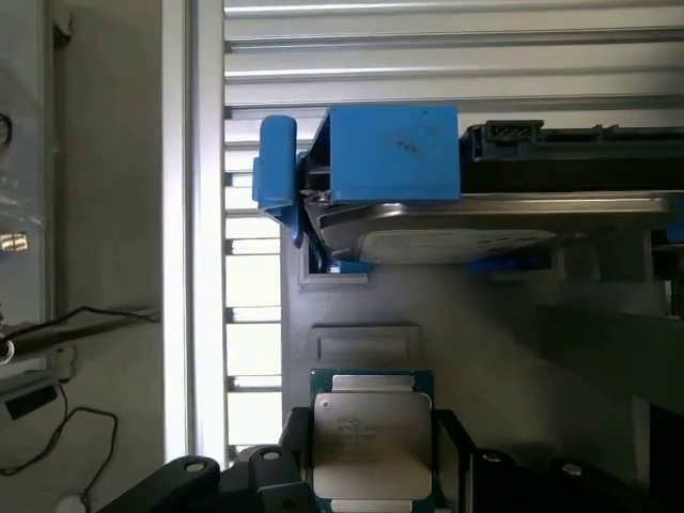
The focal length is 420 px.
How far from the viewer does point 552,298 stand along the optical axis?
0.757 feet

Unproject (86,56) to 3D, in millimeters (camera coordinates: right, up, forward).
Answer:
(-664, 534, 1081)

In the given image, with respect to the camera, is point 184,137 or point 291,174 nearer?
point 291,174

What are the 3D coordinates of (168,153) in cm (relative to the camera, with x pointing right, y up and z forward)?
(-10.1, 6.3, 24.3)

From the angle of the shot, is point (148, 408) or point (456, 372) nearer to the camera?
point (456, 372)

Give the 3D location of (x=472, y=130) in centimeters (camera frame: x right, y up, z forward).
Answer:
(2.8, 2.8, 9.0)

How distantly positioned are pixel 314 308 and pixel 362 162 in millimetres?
158

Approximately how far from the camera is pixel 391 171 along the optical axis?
8.2 centimetres

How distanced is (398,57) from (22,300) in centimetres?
103.5

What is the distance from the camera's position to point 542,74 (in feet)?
0.808

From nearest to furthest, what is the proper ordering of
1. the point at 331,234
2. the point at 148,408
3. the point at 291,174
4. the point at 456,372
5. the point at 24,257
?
the point at 291,174 → the point at 331,234 → the point at 456,372 → the point at 24,257 → the point at 148,408

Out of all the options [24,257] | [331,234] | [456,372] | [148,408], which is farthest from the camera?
[148,408]

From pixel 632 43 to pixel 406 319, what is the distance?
211 mm

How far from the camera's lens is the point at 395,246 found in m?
0.148

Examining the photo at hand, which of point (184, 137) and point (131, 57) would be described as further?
point (131, 57)

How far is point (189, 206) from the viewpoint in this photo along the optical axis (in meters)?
0.247

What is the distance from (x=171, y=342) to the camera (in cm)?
23.8

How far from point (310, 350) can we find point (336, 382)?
8.9cm

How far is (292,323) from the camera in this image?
232mm

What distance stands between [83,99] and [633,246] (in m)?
1.255

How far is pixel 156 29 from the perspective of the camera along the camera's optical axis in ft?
3.535

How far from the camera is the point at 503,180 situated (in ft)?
0.289

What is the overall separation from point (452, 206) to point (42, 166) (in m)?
1.117
